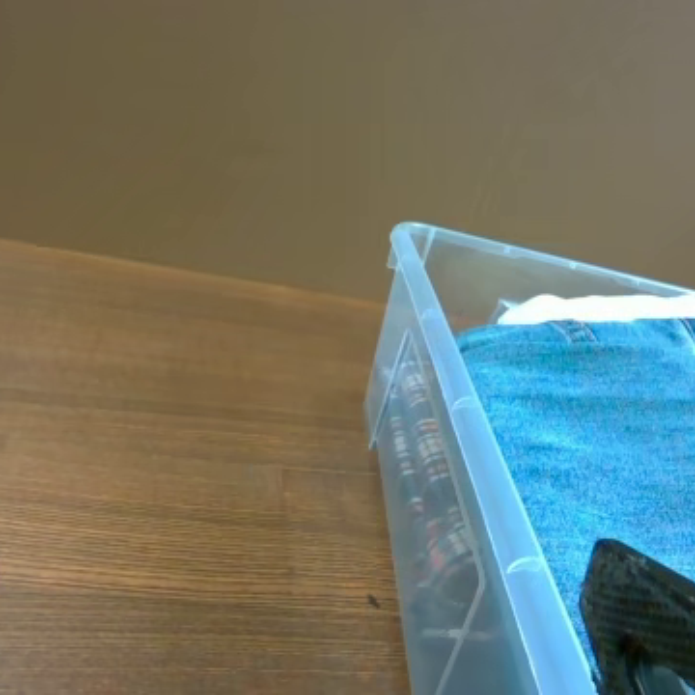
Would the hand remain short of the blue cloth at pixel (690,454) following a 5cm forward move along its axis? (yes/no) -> Yes
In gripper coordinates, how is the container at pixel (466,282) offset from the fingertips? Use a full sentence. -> The fingertips will meet the container at pixel (466,282) after a gripper-frame move of 13.0cm to the right, 8.5cm down and 35.8cm forward.
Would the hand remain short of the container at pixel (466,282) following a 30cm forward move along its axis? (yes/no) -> Yes
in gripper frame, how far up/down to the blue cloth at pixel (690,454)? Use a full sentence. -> The TCP, moving up or down in the tool frame to center on the blue cloth at pixel (690,454), needs to go 6.8cm down.
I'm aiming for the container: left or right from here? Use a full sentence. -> Relative to my fingers, the container is on my right.
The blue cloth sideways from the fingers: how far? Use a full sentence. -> The left/right gap between the gripper fingers and the blue cloth measures 15.5cm to the right.
